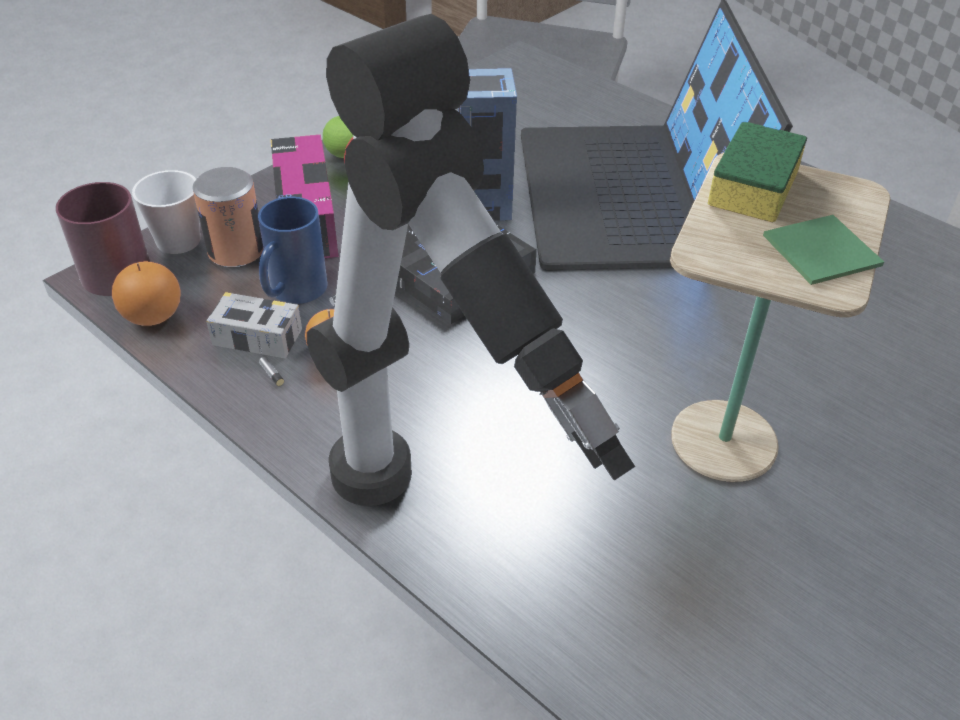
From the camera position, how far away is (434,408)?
1.090 meters

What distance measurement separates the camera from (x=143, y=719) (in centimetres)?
171.7

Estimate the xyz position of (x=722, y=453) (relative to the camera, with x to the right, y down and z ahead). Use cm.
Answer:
(25.8, 9.9, 103.7)

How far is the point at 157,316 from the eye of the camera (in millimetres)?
1153

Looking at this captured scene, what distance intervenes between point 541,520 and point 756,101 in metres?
0.608

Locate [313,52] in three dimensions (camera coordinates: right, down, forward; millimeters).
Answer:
(-599, -1106, 3510)

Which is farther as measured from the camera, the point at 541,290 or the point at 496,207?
the point at 496,207

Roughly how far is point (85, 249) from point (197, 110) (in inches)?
86.60

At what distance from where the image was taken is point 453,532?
97.0cm

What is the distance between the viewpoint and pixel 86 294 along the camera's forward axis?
1.224 m

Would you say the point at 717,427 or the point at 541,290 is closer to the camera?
the point at 541,290

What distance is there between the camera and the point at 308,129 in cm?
313.3

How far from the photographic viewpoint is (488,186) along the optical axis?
1.304 m

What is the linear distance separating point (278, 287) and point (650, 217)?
1.675 ft

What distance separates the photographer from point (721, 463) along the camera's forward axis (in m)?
1.027

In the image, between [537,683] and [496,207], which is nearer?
[537,683]

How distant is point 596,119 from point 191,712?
1235 millimetres
